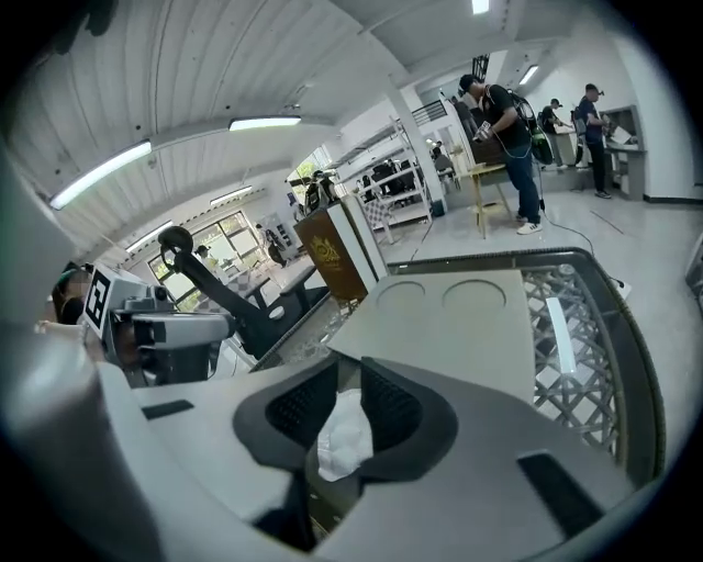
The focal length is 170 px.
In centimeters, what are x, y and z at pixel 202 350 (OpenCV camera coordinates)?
(-15.6, 7.8, 13.3)

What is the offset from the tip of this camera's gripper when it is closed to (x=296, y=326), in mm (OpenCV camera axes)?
(-132, 73, 298)

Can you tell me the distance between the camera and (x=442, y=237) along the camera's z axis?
6.574 feet

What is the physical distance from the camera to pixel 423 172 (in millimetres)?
2629

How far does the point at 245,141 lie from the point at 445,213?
12.832 feet

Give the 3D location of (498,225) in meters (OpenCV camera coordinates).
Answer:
(1.801, -0.633, 1.570)

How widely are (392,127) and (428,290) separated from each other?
3.318m

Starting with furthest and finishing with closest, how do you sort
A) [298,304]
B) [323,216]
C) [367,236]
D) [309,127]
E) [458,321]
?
[309,127] → [298,304] → [367,236] → [323,216] → [458,321]

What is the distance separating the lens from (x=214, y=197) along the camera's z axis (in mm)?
3264

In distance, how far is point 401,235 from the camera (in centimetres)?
272.7

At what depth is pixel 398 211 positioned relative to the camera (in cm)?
341.0

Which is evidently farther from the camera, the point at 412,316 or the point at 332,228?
the point at 332,228

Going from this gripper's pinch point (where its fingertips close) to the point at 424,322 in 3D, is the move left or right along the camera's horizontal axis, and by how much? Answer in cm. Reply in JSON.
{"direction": "right", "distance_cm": 9.9}

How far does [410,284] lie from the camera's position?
0.268 meters

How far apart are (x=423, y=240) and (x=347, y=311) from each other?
2.136 meters

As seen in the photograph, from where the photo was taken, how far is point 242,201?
4331 mm

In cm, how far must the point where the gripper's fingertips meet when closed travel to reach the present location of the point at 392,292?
18.7

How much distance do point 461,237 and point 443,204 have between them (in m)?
1.330

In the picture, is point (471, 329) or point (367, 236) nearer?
point (471, 329)

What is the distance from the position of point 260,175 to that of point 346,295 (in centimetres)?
472.2

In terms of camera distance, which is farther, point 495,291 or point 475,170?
point 475,170

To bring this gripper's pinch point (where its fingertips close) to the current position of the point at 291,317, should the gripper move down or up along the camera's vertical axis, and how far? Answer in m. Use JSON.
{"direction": "down", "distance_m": 0.173}

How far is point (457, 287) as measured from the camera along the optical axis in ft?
0.686

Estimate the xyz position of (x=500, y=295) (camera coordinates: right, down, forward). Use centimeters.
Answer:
(18.2, 2.2, 16.0)

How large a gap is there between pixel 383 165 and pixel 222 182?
3.659 metres

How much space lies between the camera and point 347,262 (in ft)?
1.101

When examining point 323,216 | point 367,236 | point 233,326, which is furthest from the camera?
point 367,236
